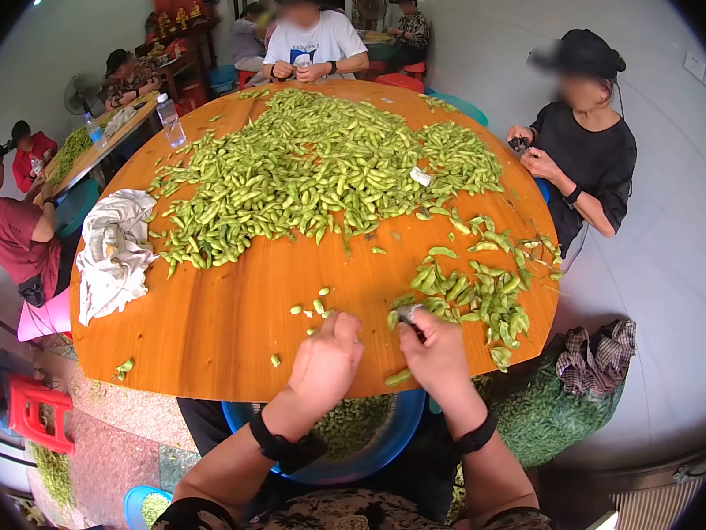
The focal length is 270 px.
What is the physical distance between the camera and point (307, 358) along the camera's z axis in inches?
11.44

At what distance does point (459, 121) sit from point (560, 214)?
465 mm

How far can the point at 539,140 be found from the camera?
0.734 meters

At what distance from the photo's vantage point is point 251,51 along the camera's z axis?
1.809 m

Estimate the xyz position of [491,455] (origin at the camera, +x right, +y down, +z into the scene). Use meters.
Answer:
(0.167, 0.228, 0.234)

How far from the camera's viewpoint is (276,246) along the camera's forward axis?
0.455 metres

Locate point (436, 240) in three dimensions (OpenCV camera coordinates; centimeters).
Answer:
(15.0, -4.3, 47.3)

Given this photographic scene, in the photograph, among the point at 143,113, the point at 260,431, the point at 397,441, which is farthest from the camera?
the point at 143,113

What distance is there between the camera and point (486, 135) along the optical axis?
0.737m

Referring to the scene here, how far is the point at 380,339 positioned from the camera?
375mm

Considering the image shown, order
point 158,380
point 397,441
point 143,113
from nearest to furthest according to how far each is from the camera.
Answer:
point 158,380 < point 397,441 < point 143,113

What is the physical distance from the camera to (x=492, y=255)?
461 mm

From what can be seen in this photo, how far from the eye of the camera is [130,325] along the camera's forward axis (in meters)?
0.346

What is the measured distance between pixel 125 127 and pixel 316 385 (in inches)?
59.10

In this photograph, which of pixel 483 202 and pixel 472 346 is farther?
pixel 483 202

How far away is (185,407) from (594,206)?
44.63 inches

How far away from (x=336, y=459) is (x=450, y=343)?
40.0 centimetres

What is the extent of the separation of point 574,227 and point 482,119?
1105 mm

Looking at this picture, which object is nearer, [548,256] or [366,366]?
[366,366]

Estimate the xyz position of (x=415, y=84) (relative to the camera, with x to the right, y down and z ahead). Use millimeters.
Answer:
(499, -1429, 1767)

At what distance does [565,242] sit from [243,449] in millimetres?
1075

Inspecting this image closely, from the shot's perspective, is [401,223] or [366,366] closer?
[366,366]

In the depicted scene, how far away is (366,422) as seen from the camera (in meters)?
0.542
